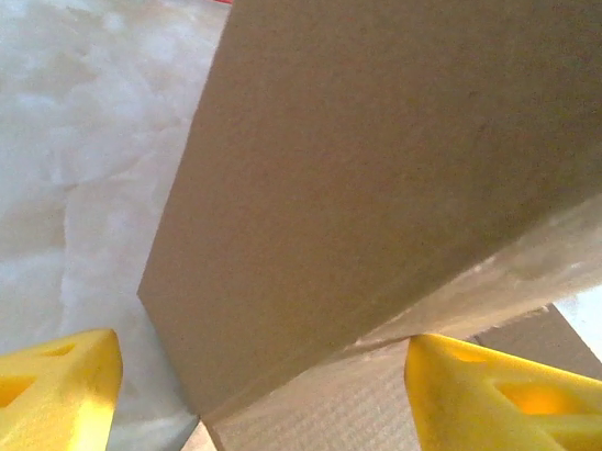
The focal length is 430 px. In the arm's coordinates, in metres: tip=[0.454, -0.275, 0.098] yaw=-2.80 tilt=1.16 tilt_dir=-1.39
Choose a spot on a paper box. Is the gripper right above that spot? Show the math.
Paper box: at (356, 149)
Spot straight below the gripper: (264, 354)
Error right in the image ≈ -0.006 m (measured in the arm's xy plane; from this camera angle, the point appears right of the landing spot)
Error up in the image ≈ 0.011 m
Image right, in the arm's axes = (cos(yaw), sin(yaw)) = (cos(-2.80), sin(-2.80)) = (-0.942, -0.335)
Image up, in the arm's axes = (-sin(yaw), cos(yaw)) = (0.335, -0.942)
Move = error right × image right + error up × image up = -0.006 × (-0.942, -0.335) + 0.011 × (0.335, -0.942) = (0.009, -0.008) m
Target = tip + move = (0.454, -0.275) + (0.009, -0.008) = (0.463, -0.283) m
Distance to move = √(0.009² + (-0.008)²) = 0.012 m
Lined up (within 0.02 m)? 0.012 < 0.02, so yes
